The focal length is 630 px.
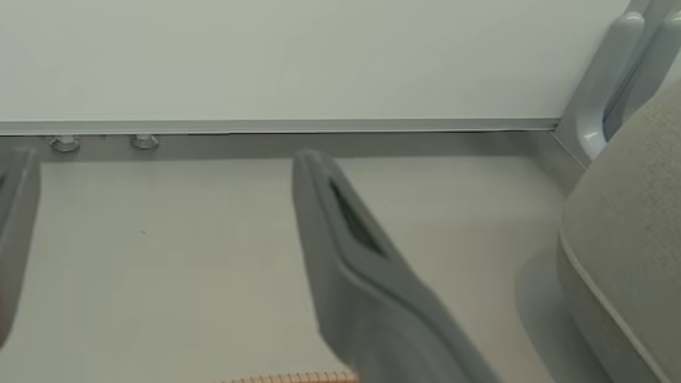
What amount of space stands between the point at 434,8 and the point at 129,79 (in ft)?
1.157

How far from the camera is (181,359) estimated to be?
0.597m

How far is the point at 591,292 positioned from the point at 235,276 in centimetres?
33.0

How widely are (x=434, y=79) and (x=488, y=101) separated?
95 mm

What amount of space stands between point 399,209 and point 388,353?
0.769 meters

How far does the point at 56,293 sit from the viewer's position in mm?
602

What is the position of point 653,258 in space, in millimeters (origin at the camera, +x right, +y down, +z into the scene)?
(242, 51, 594)

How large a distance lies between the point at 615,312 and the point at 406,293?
59.9 centimetres

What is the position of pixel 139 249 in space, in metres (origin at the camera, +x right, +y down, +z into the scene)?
(-0.216, 0.066, 0.677)

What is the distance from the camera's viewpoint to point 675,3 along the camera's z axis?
86.7 cm

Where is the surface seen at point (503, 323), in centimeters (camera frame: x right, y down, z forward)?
(16.4, 13.6, 75.1)

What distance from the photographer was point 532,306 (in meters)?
0.780

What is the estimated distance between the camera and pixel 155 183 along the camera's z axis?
757 mm

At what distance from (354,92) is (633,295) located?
1.152ft

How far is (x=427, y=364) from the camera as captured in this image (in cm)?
7.5

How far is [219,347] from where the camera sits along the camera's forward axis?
2.037 feet

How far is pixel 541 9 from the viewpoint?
2.649 ft

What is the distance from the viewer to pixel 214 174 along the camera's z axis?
0.801 metres
